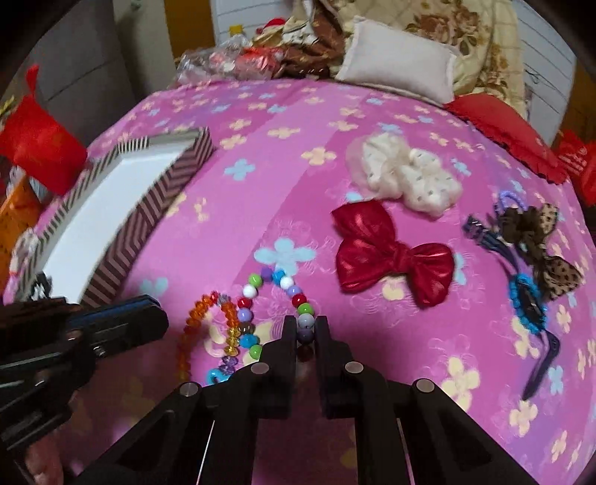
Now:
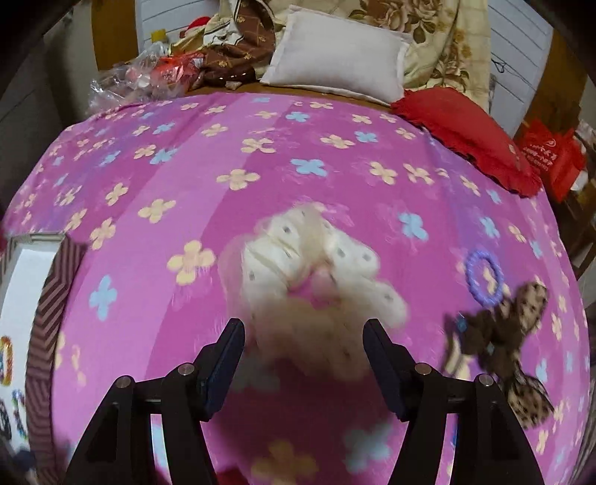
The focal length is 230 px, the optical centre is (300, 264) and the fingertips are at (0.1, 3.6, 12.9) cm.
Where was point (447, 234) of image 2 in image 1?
[484, 177]
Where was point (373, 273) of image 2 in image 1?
[438, 166]
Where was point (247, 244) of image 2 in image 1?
[365, 141]
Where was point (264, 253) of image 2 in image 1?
[378, 143]
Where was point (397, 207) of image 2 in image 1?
[449, 156]
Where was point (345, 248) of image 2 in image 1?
[421, 154]
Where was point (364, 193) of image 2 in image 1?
[427, 146]
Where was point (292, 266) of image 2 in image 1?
[394, 152]
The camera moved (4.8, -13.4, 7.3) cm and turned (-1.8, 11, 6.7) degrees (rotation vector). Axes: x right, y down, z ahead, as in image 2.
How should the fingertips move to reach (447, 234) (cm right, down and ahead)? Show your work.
Match in image 1: (484, 177)
Lens distortion: too large to triangulate
Depth by eye ~ 21.3 cm
Right of the camera ~ 16.1 cm
Down from the camera ~ -3.4 cm
From the fingertips = (right, down, depth) - fingertips = (16.1, -3.4, 21.3) - (0.1, 3.6, 12.9) = (16.0, -7.0, 8.4) cm
Between the fingers? no
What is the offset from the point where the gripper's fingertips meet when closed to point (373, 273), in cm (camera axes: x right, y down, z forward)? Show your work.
Match in image 1: (438, 166)
Lens distortion: too large to triangulate
Depth by eye ~ 14.8 cm
Right of the camera ~ 4.9 cm
Down from the camera ~ 0.6 cm
From the fingertips = (right, down, depth) - fingertips = (4.9, 0.6, 14.8) - (0.1, 3.6, 12.9) = (4.8, -3.0, 1.9) cm
Between the fingers? no
